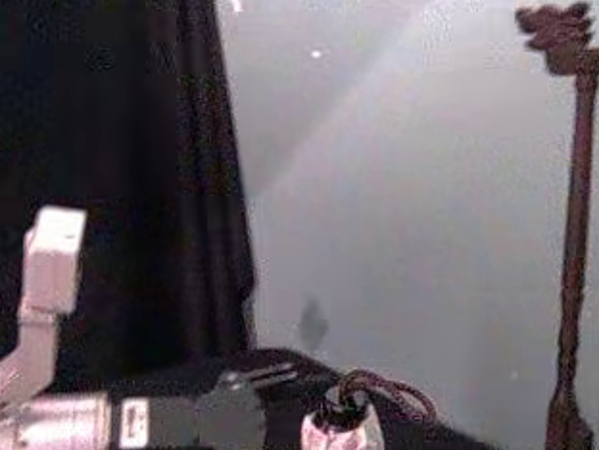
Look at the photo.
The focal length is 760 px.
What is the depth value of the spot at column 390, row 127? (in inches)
It's about 30.5 inches away.
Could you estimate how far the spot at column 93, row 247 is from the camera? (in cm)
Its depth is about 103.2 centimetres.
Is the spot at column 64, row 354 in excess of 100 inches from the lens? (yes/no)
no
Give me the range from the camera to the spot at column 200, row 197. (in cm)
About 105.9 centimetres.
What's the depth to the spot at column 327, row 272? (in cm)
Close to 91.5 centimetres.
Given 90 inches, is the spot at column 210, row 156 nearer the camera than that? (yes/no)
yes
